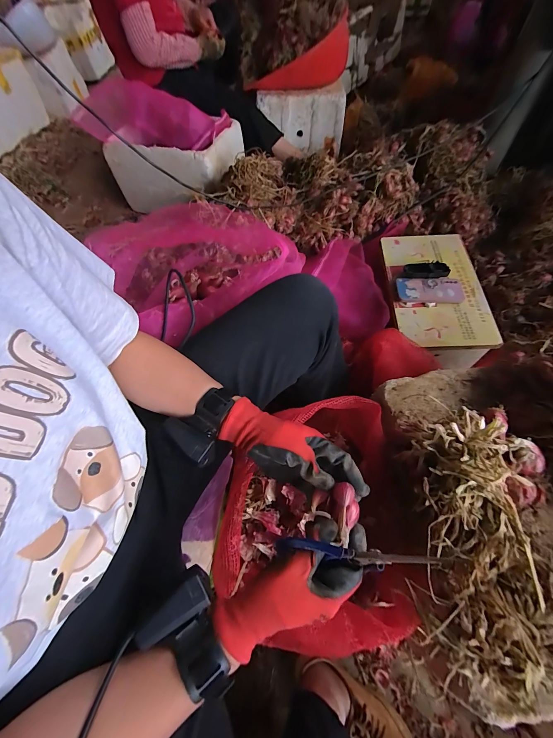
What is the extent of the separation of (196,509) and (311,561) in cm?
22.5

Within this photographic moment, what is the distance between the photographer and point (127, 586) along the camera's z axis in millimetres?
307

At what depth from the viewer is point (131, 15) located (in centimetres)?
99.6

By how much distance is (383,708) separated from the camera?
1.748 ft

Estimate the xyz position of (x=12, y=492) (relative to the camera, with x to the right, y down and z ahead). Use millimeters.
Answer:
(-176, 82, 192)

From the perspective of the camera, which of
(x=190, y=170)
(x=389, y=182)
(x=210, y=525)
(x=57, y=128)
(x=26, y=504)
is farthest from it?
(x=57, y=128)

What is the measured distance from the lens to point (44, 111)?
1.673 meters

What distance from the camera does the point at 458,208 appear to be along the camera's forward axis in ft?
3.126

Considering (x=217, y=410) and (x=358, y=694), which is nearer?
(x=217, y=410)

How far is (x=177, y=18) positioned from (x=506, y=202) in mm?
1444

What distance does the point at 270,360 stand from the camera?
0.424 meters

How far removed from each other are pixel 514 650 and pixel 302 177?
1.173 metres

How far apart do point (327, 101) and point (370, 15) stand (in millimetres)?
673

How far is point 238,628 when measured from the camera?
269mm

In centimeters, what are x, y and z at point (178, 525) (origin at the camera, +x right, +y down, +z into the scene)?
(-12.5, 20.1, 36.8)

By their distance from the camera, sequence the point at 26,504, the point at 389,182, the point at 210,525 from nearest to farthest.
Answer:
the point at 26,504, the point at 210,525, the point at 389,182

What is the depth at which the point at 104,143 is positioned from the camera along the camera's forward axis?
1131 mm

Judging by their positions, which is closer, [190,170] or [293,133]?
[190,170]

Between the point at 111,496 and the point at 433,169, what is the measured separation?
1.361 meters

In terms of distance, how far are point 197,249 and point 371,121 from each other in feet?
3.890

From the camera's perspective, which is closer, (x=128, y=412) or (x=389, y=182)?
(x=128, y=412)

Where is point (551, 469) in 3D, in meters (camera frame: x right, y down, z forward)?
(0.401, 0.147, 0.419)

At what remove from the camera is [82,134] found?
168.2 cm
